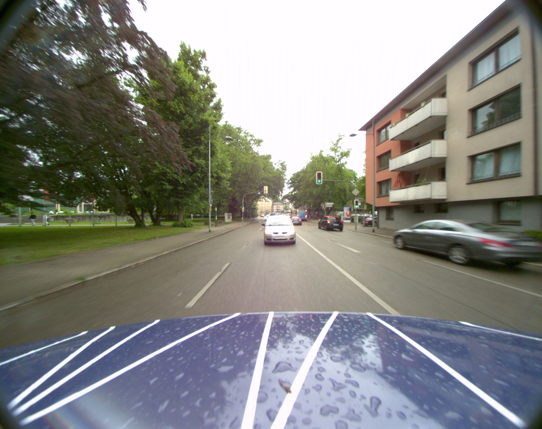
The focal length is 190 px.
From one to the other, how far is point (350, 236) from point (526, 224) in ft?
27.9

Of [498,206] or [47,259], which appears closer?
[47,259]

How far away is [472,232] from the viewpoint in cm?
568

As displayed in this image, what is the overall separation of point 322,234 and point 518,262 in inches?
465

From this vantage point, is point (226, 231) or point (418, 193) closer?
point (418, 193)

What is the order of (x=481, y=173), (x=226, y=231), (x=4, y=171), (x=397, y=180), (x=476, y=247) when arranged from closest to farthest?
(x=476, y=247) → (x=4, y=171) → (x=481, y=173) → (x=397, y=180) → (x=226, y=231)

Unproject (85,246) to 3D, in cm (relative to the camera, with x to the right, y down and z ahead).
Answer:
(-932, 146, 951)

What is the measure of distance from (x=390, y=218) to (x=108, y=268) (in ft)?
71.8

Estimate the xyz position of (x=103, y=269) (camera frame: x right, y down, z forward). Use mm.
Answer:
(-5469, 1696, 6174)

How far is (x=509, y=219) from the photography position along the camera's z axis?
10049mm

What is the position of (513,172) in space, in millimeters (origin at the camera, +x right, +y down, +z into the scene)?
(12158, -2227, 9568)

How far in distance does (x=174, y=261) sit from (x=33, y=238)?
40.9 ft

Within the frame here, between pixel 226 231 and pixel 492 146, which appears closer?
pixel 492 146

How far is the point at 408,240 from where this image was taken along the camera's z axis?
8.16m

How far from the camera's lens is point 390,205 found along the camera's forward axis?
18.3 m

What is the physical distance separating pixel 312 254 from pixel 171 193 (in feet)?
56.3

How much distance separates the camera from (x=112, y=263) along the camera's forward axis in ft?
22.4

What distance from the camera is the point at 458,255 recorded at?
19.5ft

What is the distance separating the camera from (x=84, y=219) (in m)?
36.4

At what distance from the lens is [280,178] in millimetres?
40198

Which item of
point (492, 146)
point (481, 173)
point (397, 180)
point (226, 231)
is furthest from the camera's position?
point (226, 231)

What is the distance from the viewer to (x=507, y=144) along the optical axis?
9.53 m

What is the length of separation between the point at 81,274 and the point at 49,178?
760 centimetres
